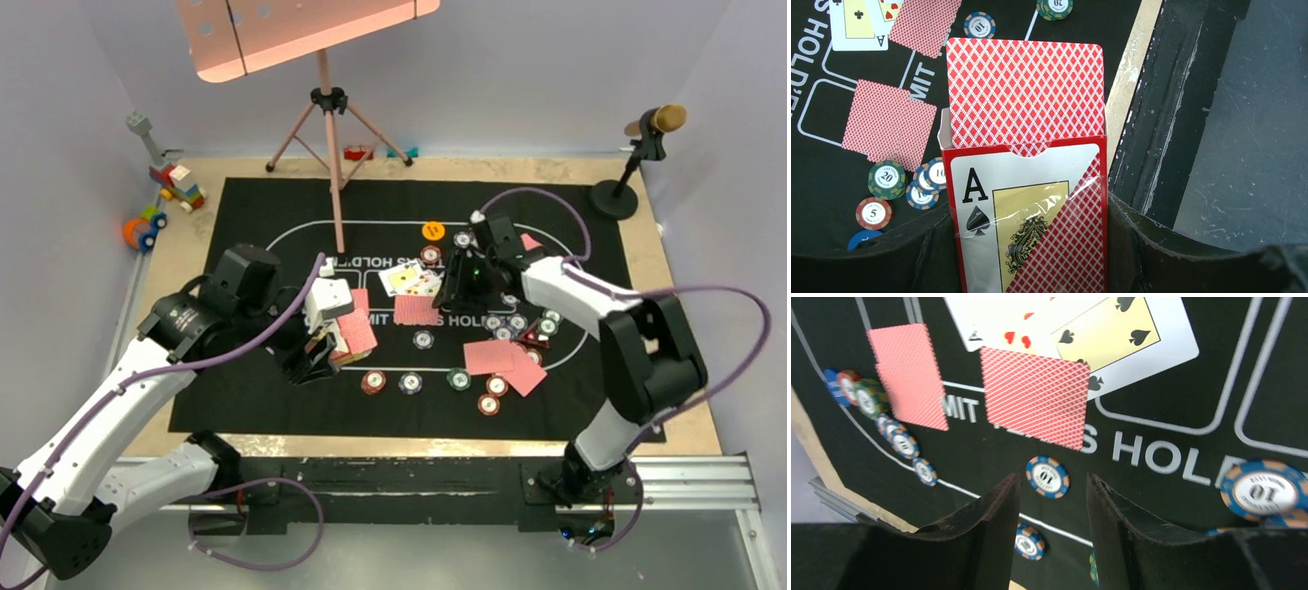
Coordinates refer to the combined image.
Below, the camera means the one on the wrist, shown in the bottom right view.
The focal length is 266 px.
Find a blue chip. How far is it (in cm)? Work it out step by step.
Pixel: (1047, 476)
Opposite edges: (1030, 459), (1064, 493)
Size in pixels = √((1064 − 1030)² + (493 − 459)²) = 48 px
Actual size ≈ 4.0 cm
Distance = focal length × actual size / size in pixels = 266 × 4.0 / 48 = 22.2 cm
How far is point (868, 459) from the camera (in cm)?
39.5
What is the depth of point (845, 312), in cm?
26.0
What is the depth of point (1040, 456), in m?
0.216
